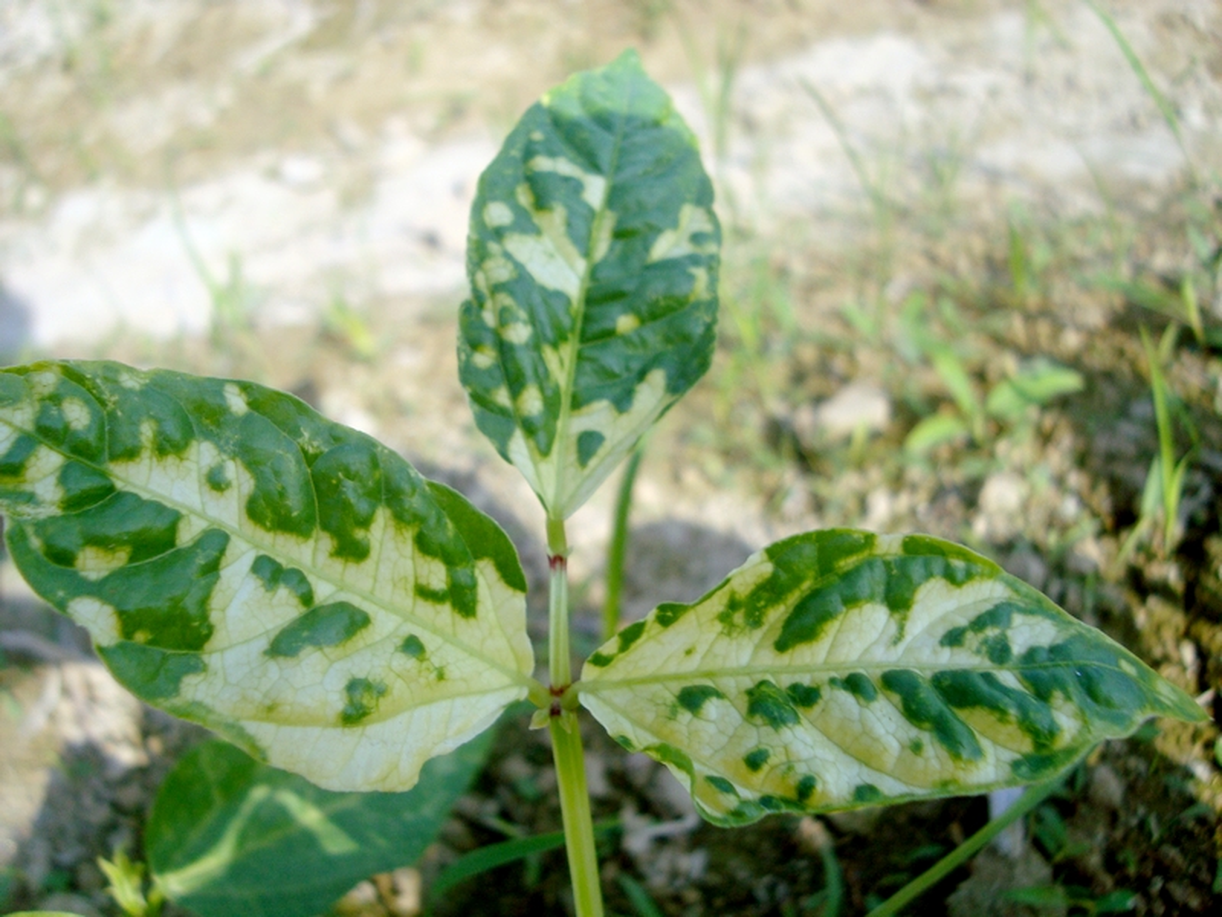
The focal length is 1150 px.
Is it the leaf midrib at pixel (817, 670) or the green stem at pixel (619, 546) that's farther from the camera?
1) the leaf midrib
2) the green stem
2

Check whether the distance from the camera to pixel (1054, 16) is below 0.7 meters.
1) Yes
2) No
1

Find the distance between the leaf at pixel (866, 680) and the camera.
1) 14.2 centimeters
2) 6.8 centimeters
1

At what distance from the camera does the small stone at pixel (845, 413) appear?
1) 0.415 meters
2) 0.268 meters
2

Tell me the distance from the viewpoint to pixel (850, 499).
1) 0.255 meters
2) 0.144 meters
1

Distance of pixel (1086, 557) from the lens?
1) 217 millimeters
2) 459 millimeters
1

